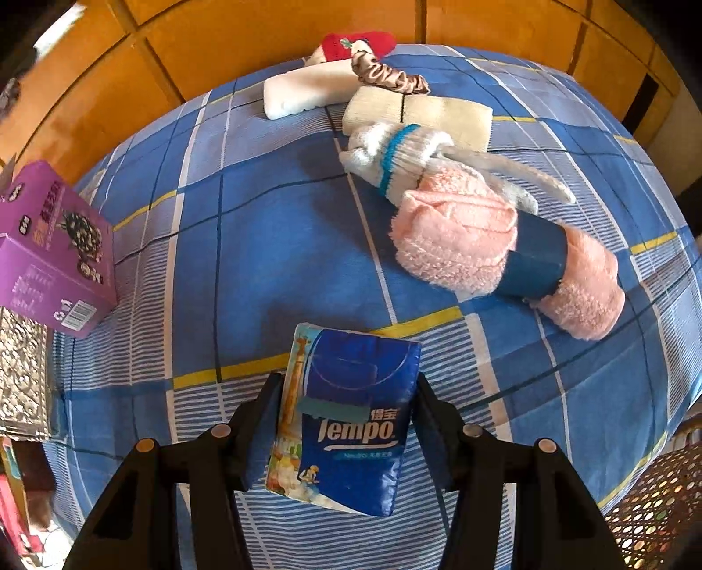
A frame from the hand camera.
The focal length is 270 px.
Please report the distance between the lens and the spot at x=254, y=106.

Roughly 210 millimetres.

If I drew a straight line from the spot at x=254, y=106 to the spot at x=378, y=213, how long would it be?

Roughly 198 millimetres.

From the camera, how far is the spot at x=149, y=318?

Roughly 149 millimetres.

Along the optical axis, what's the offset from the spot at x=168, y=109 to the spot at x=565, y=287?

Roughly -174 millimetres.

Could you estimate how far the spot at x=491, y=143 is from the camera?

Roughly 165 millimetres.

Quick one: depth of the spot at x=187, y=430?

Roughly 121 millimetres.

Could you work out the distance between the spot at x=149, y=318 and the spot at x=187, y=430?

Roughly 81 millimetres.

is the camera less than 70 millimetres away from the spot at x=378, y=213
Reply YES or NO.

NO.

